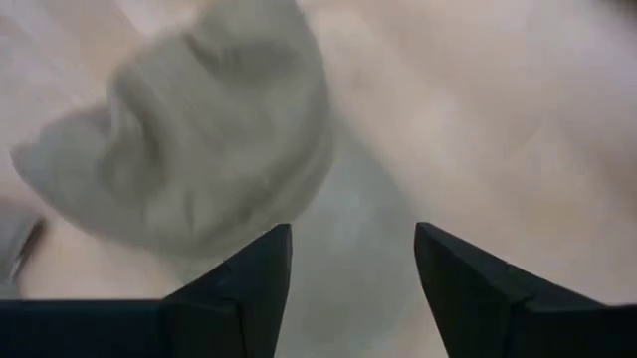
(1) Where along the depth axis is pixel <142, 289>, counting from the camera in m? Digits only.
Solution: 0.206
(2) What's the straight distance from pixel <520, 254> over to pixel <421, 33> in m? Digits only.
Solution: 0.174
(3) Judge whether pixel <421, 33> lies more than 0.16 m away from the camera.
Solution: yep
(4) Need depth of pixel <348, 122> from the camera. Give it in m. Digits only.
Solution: 0.231
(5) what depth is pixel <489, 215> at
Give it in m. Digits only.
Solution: 0.210
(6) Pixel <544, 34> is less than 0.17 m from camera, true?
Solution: nope
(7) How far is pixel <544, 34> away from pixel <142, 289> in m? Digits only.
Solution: 0.342
